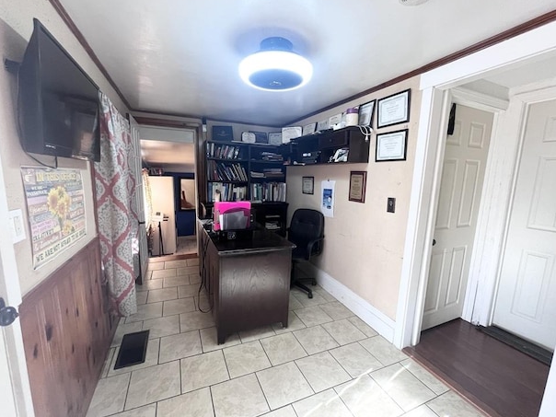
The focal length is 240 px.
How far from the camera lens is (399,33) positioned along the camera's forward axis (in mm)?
1431

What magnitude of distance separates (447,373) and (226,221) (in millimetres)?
2116

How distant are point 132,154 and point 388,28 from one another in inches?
103

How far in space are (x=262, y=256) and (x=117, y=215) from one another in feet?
4.09

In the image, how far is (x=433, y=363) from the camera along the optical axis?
1.87 m

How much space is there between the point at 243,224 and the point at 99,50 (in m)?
1.68

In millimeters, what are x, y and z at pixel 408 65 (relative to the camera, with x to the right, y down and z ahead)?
(993, -1085, 1823)

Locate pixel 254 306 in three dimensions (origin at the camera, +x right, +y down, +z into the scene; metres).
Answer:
(-0.21, 0.87, 2.08)

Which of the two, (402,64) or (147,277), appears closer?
(402,64)

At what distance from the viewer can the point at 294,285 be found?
3.08 m

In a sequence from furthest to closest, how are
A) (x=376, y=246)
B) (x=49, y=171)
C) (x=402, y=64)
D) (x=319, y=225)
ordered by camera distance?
(x=319, y=225), (x=376, y=246), (x=402, y=64), (x=49, y=171)

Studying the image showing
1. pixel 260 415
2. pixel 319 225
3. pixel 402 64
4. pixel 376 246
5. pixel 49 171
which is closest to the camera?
pixel 49 171

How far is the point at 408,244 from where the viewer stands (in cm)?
195

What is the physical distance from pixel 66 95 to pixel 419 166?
2.21 meters

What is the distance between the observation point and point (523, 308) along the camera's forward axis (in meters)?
2.15

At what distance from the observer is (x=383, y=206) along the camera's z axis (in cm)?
221

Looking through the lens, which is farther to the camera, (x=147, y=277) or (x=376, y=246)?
(x=147, y=277)

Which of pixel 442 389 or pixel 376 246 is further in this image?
pixel 376 246

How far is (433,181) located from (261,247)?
147 centimetres

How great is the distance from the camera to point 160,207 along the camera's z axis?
533cm

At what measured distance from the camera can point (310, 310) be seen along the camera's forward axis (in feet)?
8.45

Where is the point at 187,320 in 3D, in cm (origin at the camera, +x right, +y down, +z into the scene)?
(-89, 111, 232)

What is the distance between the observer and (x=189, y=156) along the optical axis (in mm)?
4938
